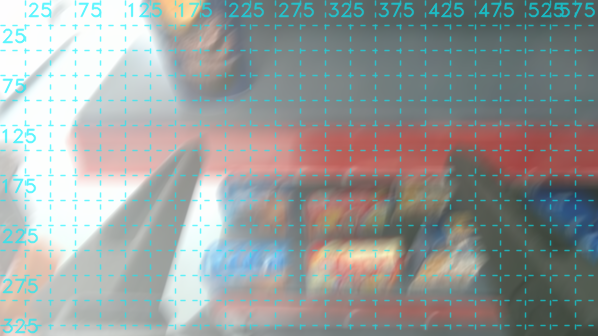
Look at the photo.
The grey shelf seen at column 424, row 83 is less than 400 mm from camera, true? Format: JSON {"estimate": true}
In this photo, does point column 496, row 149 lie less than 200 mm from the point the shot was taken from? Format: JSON {"estimate": false}
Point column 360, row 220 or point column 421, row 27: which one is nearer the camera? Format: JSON {"estimate": "point column 421, row 27"}
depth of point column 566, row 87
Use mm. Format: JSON {"estimate_mm": 255}
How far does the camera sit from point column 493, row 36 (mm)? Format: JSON {"estimate_mm": 311}
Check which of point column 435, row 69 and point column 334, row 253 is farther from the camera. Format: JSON {"estimate": "point column 334, row 253"}
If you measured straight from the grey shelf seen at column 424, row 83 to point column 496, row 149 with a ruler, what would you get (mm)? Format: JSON {"estimate_mm": 77}
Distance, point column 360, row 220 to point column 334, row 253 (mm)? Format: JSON {"estimate_mm": 88}
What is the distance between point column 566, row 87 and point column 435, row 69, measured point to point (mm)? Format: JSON {"estimate_mm": 105}
